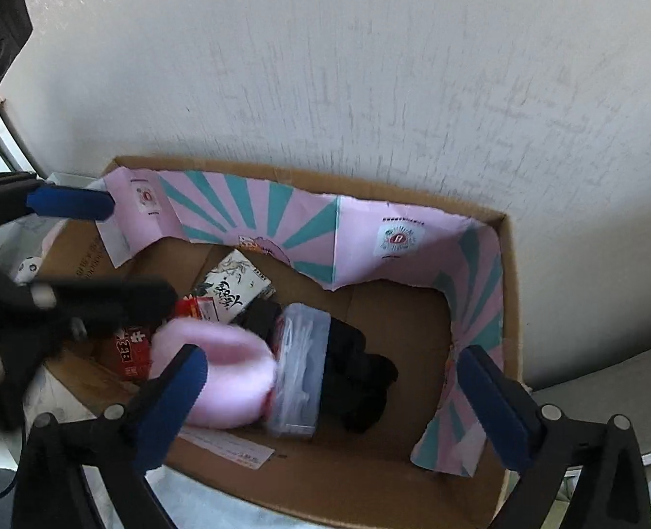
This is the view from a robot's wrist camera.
Depth to the spot at pixel <134, 335>, please. Round it. Spell it out.
Answer: Nineteen centimetres
Depth to the spot at pixel <90, 138>, please. Round it. Spell it out.
Answer: Twenty-four centimetres
Depth to the spot at pixel <517, 42>, please. Round it. Spell it out.
Answer: Nine centimetres
